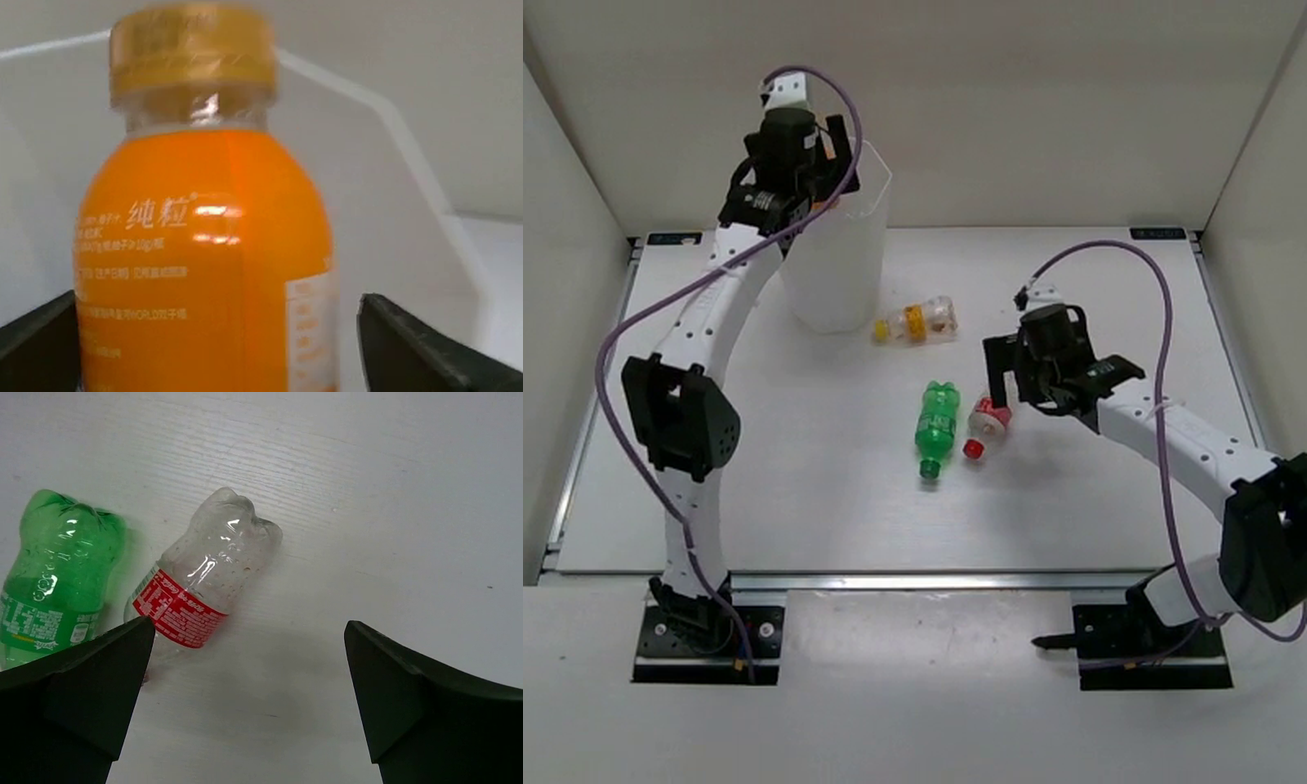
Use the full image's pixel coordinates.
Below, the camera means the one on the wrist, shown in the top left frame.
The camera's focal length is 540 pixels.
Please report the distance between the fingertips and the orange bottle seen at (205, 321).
38 millimeters
